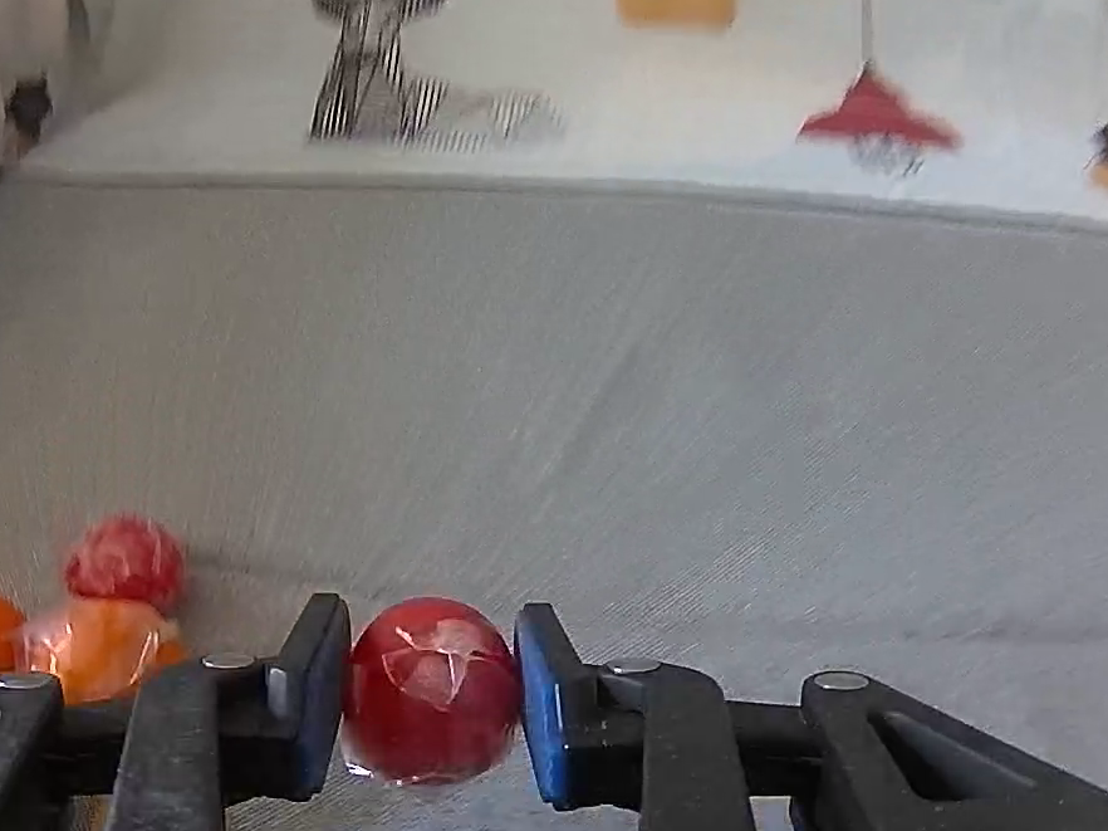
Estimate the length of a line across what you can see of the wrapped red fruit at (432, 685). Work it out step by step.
Real size ~ 2.7 cm
Endpoints: (432, 597), (432, 785)
Apparent size = 785 - 597 = 188 px
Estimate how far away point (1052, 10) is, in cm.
37.1
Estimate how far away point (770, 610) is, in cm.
23.0
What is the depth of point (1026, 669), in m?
0.202
